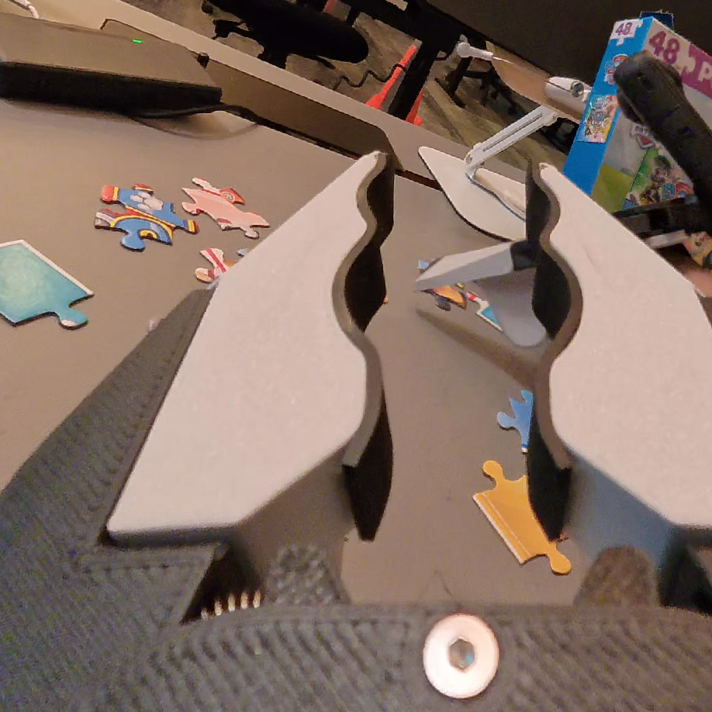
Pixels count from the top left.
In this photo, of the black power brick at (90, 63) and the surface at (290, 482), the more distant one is the black power brick at (90, 63).
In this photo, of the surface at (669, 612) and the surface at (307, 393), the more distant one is the surface at (307, 393).
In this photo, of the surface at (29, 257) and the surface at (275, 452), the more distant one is the surface at (29, 257).
